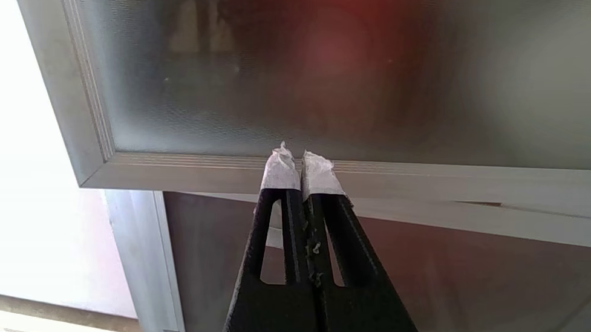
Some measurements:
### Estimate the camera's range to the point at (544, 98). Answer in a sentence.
The scene depth at the point at (544, 98) is 30.5 centimetres.

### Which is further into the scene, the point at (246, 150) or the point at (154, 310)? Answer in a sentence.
Comparing the point at (154, 310) and the point at (246, 150), the more distant object is the point at (154, 310).

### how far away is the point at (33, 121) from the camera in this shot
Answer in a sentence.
The depth of the point at (33, 121) is 62.0 centimetres.

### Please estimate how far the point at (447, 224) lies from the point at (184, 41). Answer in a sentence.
Going straight from the point at (447, 224) to the point at (184, 41) covers 27.4 centimetres.

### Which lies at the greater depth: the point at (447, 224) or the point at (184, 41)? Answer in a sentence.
Seen from the camera, of the point at (447, 224) and the point at (184, 41) the further one is the point at (447, 224).

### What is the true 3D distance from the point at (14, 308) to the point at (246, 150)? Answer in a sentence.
The point at (246, 150) lies at a distance from the point at (14, 308) of about 101.9 centimetres.

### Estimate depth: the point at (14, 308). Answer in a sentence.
The point at (14, 308) is at a depth of 96.7 centimetres.

